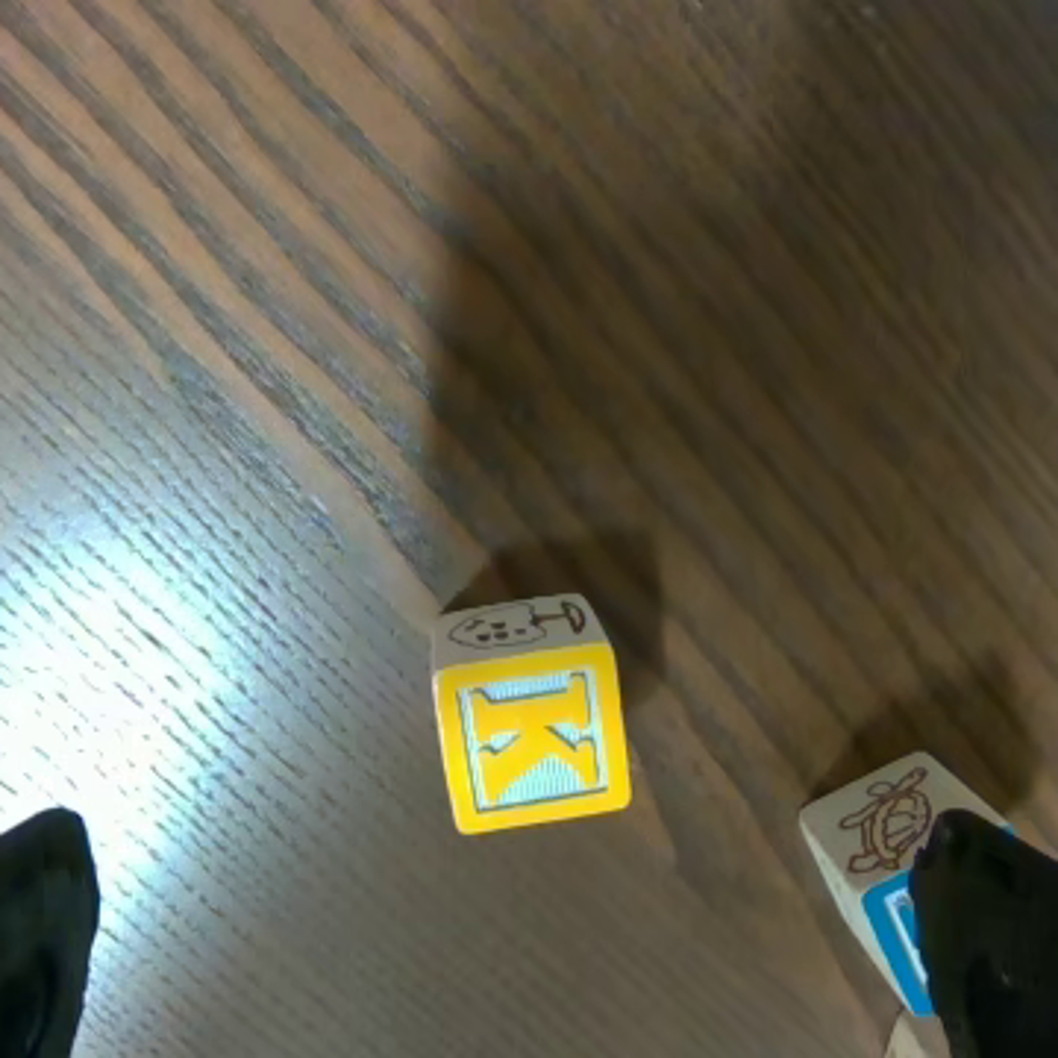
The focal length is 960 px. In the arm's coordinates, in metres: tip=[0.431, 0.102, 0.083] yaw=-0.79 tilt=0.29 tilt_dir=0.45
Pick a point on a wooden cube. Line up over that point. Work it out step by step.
Wooden cube: at (527, 686)
Going straight down, the gripper lands at: (456, 674)
Error right in the picture ~ 0.011 m
Error up in the picture ~ -0.002 m
Picture right, in the arm's axes = (cos(yaw), sin(yaw)) = (cos(-0.79), sin(-0.79)) = (0.704, -0.710)
Picture up, in the arm's axes = (-sin(yaw), cos(yaw)) = (0.710, 0.704)
Move = error right * picture right + error up * picture up = 0.011 * (0.704, -0.710) + (-0.002) * (0.710, 0.704) = (0.006, -0.009) m
Goal = tip + move = (0.431, 0.102) + (0.006, -0.009) = (0.437, 0.093) m
Length of the move = sqrt(0.006**2 + (-0.009)**2) = 0.011 m
Lined up before the move (within 0.02 m)? 0.011 < 0.02, so yes
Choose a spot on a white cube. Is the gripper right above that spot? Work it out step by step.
White cube: at (865, 824)
Going straight down, the gripper lands at: (456, 674)
Error right in the picture ~ 0.079 m
Error up in the picture ~ -0.038 m
Picture right, in the arm's axes = (cos(yaw), sin(yaw)) = (cos(-0.79), sin(-0.79)) = (0.704, -0.710)
Picture up, in the arm's axes = (-sin(yaw), cos(yaw)) = (0.710, 0.704)
Move = error right * picture right + error up * picture up = 0.079 * (0.704, -0.710) + (-0.038) * (0.710, 0.704) = (0.029, -0.083) m
Goal = tip + move = (0.431, 0.102) + (0.029, -0.083) = (0.460, 0.019) m
Length of the move = sqrt(0.029**2 + (-0.083)**2) = 0.088 m
Lined up (within 0.02 m)? 0.088 >= 0.02, so no
